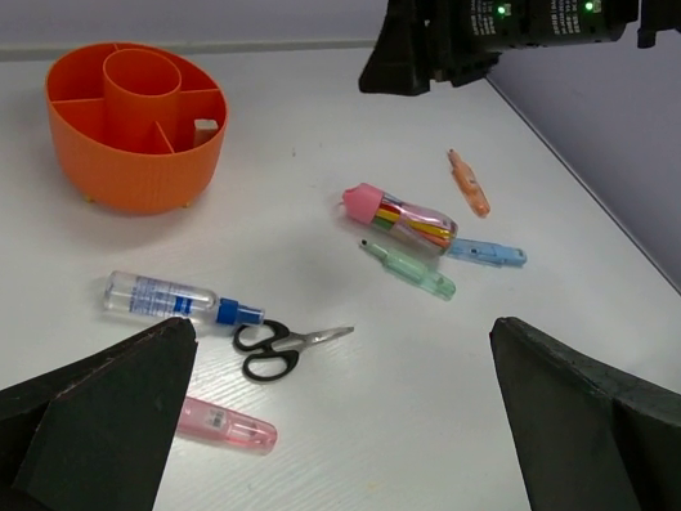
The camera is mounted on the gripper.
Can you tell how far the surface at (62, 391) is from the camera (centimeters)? 9.0 centimeters
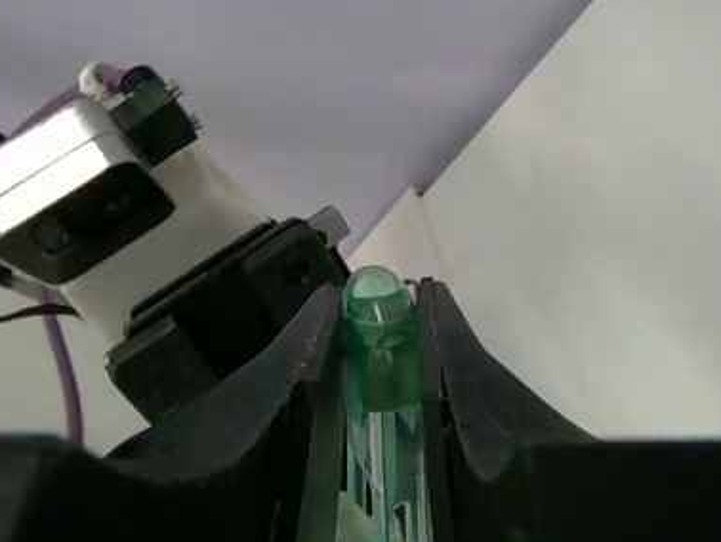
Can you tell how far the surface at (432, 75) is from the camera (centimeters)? 73.3 centimeters
